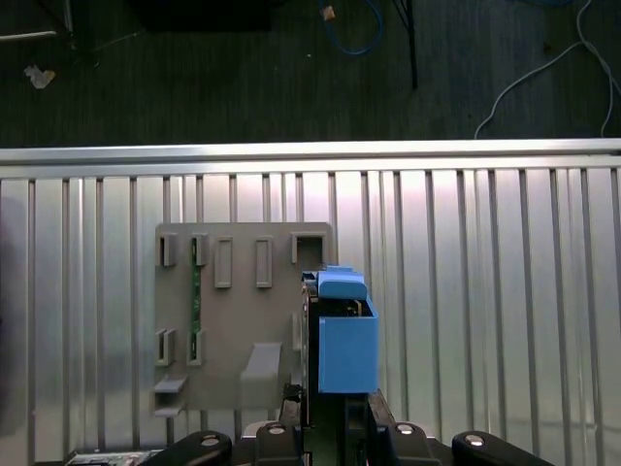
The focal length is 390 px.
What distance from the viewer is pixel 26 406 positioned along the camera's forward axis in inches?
17.27

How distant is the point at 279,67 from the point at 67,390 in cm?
115.2

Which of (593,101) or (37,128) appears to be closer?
(37,128)

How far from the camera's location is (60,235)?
44.6 cm

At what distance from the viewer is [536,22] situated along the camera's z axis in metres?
1.342

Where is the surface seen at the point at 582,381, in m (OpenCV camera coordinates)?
(0.333, 0.176, 0.465)

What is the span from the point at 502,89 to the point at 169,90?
1.144 metres

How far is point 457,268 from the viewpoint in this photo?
1.526 ft

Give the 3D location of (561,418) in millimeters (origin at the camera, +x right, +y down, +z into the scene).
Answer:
(305, 221, 463)

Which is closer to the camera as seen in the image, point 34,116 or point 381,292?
point 381,292

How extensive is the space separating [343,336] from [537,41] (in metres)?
1.622

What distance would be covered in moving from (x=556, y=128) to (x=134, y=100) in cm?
145.7

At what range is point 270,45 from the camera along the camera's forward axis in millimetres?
1295

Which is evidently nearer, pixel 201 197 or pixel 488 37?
pixel 201 197

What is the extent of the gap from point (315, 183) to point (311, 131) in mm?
879

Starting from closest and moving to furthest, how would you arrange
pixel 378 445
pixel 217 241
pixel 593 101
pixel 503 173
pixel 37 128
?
pixel 378 445 < pixel 217 241 < pixel 503 173 < pixel 37 128 < pixel 593 101

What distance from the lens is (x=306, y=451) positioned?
13.2 cm

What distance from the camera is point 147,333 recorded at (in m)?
0.447

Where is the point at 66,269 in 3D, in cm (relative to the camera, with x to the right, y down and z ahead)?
(-28.6, 3.7, 44.5)

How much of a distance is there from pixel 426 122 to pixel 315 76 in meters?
0.410

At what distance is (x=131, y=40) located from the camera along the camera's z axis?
1278 millimetres

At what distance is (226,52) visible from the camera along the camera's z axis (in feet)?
4.229

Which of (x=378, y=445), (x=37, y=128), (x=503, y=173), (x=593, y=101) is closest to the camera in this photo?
(x=378, y=445)
